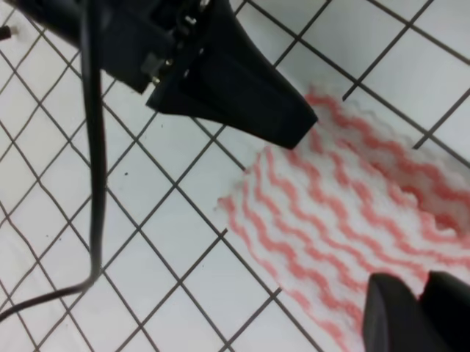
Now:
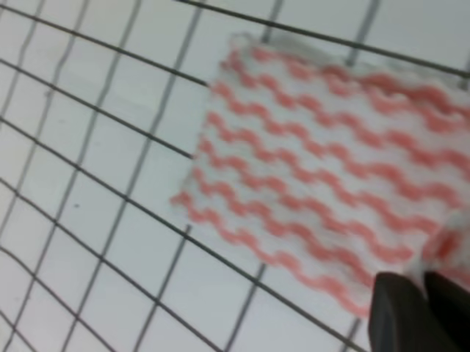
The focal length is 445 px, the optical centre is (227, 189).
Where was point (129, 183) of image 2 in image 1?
[182, 173]
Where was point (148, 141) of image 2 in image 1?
[210, 141]
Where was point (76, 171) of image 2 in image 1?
[133, 143]
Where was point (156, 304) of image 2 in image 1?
[178, 284]
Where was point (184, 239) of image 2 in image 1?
[219, 238]
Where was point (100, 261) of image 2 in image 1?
[137, 230]
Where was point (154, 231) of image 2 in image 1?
[193, 222]
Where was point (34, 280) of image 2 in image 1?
[70, 225]
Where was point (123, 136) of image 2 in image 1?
[187, 128]
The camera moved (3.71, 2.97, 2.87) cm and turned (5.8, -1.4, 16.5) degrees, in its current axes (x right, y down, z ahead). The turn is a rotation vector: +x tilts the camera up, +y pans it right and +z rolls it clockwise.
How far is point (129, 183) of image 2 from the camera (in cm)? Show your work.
In image 1: (182, 173)
Lens distortion: small
With the camera's turn undone = (182, 173) rotated by (-5.8, 1.4, -16.5) degrees = (196, 229)
Parallax in x = 196 - 129 = 67 px
Pixels from centre = 196 - 227 = -31 px
Depth = (focal length * move right - pixels from centre * move ahead) / parallax = (445 * 3.71 - (-31) * 2.87) / 67 = (1650.95 - (-88.97)) / 67 = 1739.92 / 67 = 26.0 cm
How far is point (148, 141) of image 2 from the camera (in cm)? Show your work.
In image 1: (210, 141)
Lens distortion: small
With the camera's turn undone = (210, 141) rotated by (-5.8, 1.4, -16.5) degrees = (214, 191)
Parallax in x = 214 - 148 = 66 px
Pixels from centre = 214 - 227 = -13 px
Depth = (focal length * move right - pixels from centre * move ahead) / parallax = (445 * 3.71 - (-13) * 2.87) / 66 = (1650.95 - (-37.31)) / 66 = 1688.26 / 66 = 25.6 cm
